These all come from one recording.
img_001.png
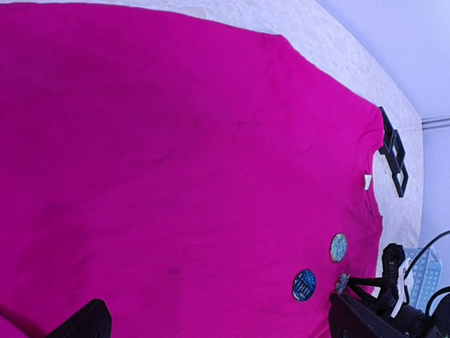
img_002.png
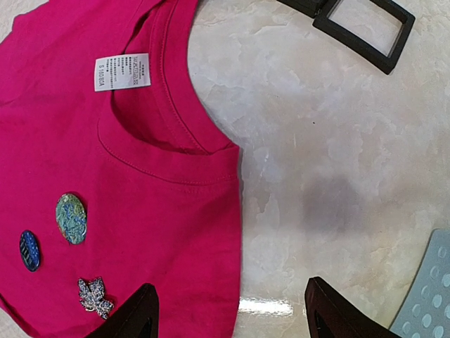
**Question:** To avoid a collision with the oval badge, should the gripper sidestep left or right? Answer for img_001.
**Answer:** left

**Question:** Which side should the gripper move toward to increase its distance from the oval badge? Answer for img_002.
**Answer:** right

